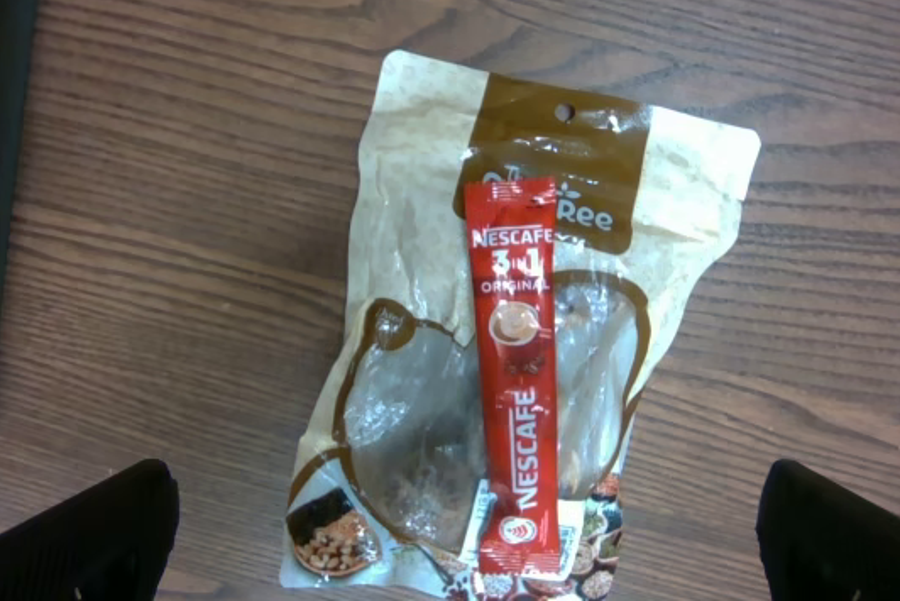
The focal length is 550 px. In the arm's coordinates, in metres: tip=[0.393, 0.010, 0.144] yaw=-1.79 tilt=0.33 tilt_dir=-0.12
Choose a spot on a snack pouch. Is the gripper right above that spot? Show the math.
Snack pouch: at (647, 166)
Spot straight below the gripper: (467, 343)
Gap right in the picture ≈ 0.071 m
Gap up in the picture ≈ 0.069 m
Picture right, in the arm's axes = (cos(yaw), sin(yaw)) = (cos(-1.79), sin(-1.79)) = (-0.217, -0.976)
Picture up, in the arm's axes = (-sin(yaw), cos(yaw)) = (0.976, -0.217)
Move = gap right × picture right + gap up × picture up = 0.071 × (-0.217, -0.976) + 0.069 × (0.976, -0.217) = (0.052, -0.084) m
Target = tip + move = (0.393, 0.010) + (0.052, -0.084) = (0.445, -0.074) m
Distance to move = √(0.052² + (-0.084)²) = 0.099 m
Lined up (within 0.02 m)? 0.099 ≥ 0.02, so no
